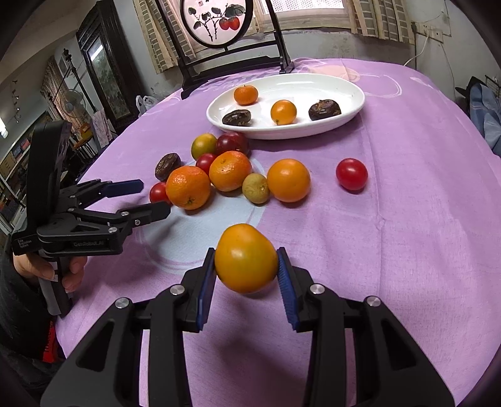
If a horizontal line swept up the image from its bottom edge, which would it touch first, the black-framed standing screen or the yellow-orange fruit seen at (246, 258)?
The yellow-orange fruit
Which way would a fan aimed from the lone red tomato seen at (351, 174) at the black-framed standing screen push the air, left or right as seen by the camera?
Left
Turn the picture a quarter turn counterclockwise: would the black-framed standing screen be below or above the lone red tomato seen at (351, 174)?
Below
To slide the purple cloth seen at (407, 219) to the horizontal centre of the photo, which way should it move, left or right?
Left
